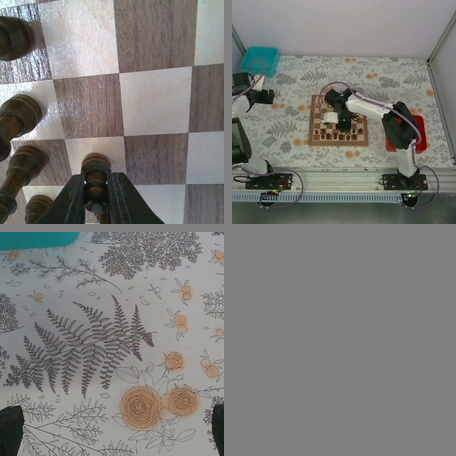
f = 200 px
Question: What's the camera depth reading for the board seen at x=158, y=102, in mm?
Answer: Approx. 90 mm

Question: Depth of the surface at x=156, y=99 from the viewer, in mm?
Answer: Approx. 90 mm

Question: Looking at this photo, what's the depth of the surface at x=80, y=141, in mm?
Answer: Approx. 100 mm

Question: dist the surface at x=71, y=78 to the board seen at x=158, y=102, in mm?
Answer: Approx. 40 mm

